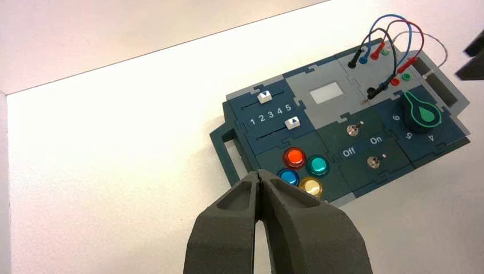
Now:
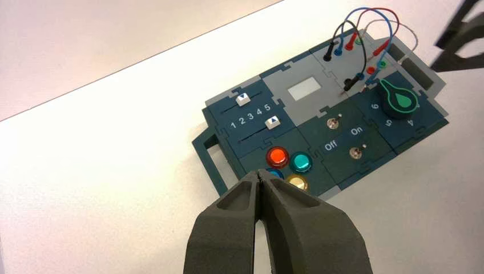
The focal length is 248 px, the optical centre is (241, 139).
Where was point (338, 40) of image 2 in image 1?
[364, 48]
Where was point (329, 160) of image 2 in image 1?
[346, 166]
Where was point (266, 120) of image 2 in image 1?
[287, 120]
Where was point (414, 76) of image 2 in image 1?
[438, 92]
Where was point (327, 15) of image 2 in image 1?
[353, 23]
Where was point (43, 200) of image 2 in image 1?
[53, 176]
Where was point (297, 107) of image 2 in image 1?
[317, 110]
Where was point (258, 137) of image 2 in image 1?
[276, 136]
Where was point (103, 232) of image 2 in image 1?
[110, 214]
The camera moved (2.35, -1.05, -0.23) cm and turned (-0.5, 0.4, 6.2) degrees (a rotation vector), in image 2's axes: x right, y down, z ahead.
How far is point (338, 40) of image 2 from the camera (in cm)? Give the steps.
In image 1: (364, 48)
Lens distortion: small
Without the rotation = (364, 48) rotated by (0.5, -0.4, -6.2) degrees = (352, 33)
Shift in x = 352 - 338 = 14 px
Pixels from centre = 352 - 241 = 111 px
Depth = (focal length * move right - pixels from centre * move ahead) / shift = (248 * 2.35 - 111 * (-0.23)) / 14 = (582.8 - (-25.53)) / 14 = 608.33 / 14 = 43.5 cm
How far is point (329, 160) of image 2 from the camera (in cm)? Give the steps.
In image 1: (346, 166)
Lens distortion: small
Without the rotation = (346, 166) rotated by (0.5, -0.4, -6.2) degrees = (346, 152)
Shift in x = 346 - 329 = 17 px
Pixels from centre = 346 - 241 = 105 px
Depth = (focal length * move right - pixels from centre * move ahead) / shift = (248 * 2.35 - 105 * (-0.23)) / 17 = (582.8 - (-24.15)) / 17 = 606.95 / 17 = 35.7 cm
